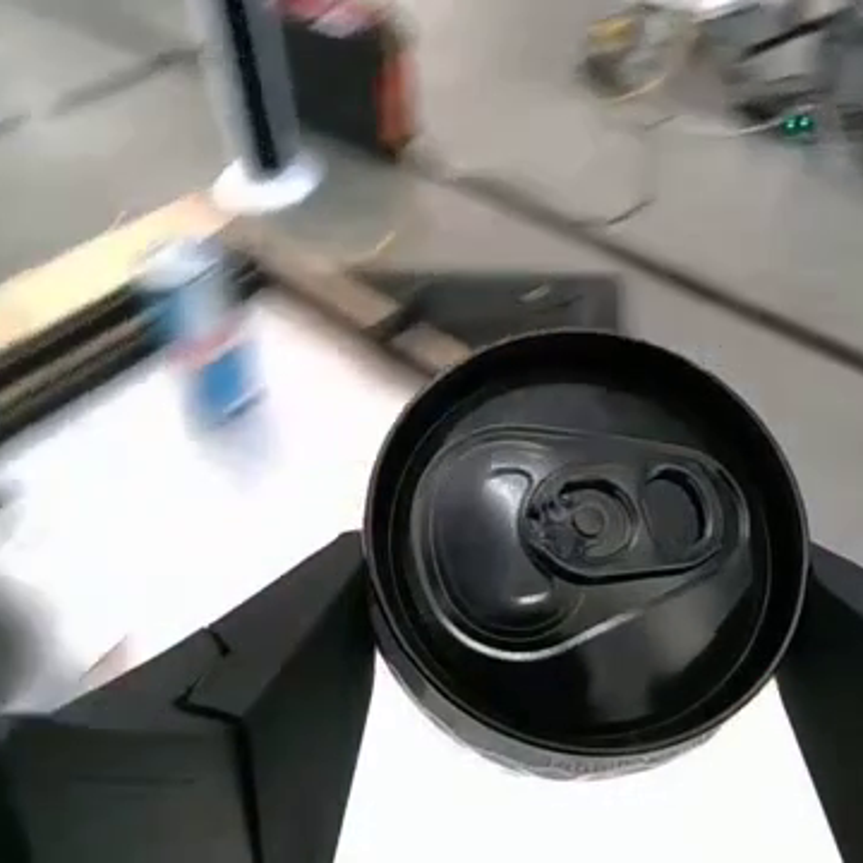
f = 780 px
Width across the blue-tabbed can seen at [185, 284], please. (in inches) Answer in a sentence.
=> From the image, the width of the blue-tabbed can seen at [185, 284] is estimated at 2.3 inches.
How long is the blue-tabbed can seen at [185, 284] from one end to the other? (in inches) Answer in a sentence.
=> At its longest, the blue-tabbed can seen at [185, 284] measures roughly 5.2 inches.
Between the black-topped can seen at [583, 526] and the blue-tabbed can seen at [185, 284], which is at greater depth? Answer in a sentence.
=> Seen from the camera, of the black-topped can seen at [583, 526] and the blue-tabbed can seen at [185, 284] the further one is the blue-tabbed can.
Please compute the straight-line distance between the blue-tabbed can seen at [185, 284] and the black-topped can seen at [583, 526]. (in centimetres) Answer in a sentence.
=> Taking depth into account, the blue-tabbed can seen at [185, 284] and the black-topped can seen at [583, 526] are 47.1 centimetres apart.
